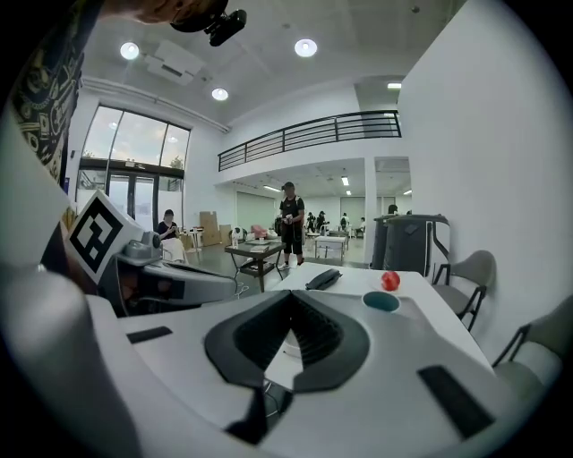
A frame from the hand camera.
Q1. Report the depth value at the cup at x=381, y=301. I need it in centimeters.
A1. 25.1 cm.

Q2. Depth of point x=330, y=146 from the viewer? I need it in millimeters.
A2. The camera is 2899 mm from point x=330, y=146.

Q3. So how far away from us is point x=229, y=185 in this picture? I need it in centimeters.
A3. 554.7 cm or so.

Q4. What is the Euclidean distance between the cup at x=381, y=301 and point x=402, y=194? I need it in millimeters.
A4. Looks like 6559 mm.

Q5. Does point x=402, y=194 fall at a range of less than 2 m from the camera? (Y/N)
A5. N

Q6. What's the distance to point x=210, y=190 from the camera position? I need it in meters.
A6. About 4.810 m.

